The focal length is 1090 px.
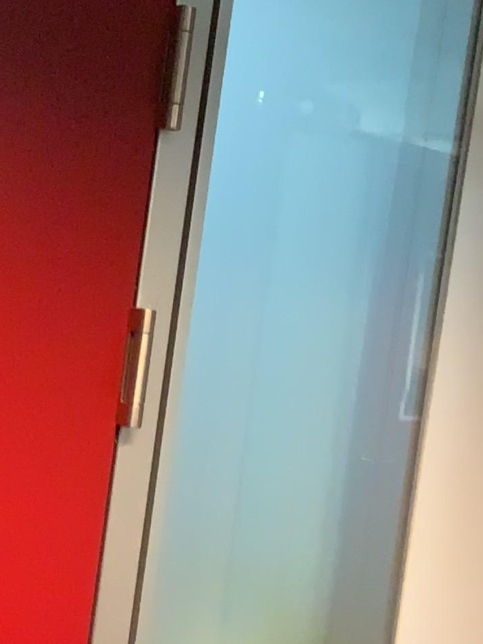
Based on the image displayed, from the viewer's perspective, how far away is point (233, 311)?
1.32m

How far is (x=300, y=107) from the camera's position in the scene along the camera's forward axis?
1377mm

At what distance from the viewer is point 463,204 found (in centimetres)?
149

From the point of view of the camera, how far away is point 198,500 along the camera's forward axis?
134 centimetres

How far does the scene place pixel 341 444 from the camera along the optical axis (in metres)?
1.56

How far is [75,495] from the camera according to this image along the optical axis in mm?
1073

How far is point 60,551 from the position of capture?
1.07 m

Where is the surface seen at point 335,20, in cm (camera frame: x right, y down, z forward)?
(12, -39, 141)

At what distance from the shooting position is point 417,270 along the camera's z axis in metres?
1.47

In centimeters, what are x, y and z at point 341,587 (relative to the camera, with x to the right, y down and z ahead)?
(14, 37, 154)

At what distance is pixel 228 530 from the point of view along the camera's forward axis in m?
1.39

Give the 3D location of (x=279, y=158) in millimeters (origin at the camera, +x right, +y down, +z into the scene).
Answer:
(48, -203, 1356)
